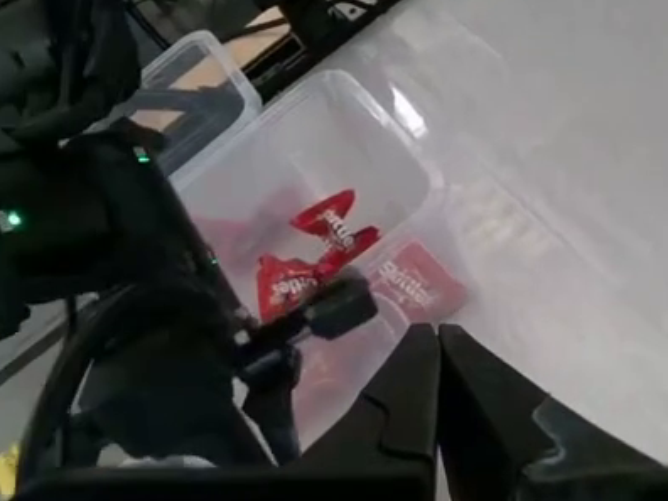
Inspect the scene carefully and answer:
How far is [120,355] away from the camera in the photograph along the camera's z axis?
0.231m

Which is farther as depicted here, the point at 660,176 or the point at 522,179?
the point at 522,179

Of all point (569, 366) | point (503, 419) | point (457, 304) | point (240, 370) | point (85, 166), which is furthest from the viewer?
point (457, 304)

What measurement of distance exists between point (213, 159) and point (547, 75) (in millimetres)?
334

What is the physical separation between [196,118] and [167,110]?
0.108 feet

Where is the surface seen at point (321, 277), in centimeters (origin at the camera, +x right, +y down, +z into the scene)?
(-0.9, 2.3, 47.9)

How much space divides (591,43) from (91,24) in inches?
18.19

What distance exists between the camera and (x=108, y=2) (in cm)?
26.2

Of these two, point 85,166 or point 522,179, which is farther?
point 522,179

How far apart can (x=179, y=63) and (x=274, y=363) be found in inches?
18.57

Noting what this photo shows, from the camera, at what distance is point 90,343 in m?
0.232

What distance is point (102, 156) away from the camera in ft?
0.826

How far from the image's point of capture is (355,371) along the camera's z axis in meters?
0.457

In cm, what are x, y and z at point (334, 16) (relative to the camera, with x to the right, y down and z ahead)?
(0.3, -29.9, 70.3)

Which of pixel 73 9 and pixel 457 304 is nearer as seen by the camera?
pixel 73 9

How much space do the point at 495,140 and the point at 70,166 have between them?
393 mm

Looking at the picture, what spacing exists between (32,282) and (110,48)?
10.7cm

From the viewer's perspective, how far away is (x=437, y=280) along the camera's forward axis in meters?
0.386

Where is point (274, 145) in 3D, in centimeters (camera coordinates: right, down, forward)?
(-4.8, -8.7, 46.5)

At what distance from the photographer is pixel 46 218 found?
0.216m

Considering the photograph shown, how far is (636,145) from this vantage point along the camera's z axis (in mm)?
441

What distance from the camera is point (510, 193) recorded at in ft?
1.580

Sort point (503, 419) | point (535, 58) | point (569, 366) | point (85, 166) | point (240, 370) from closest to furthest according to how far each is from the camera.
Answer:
point (503, 419) < point (85, 166) < point (240, 370) < point (569, 366) < point (535, 58)
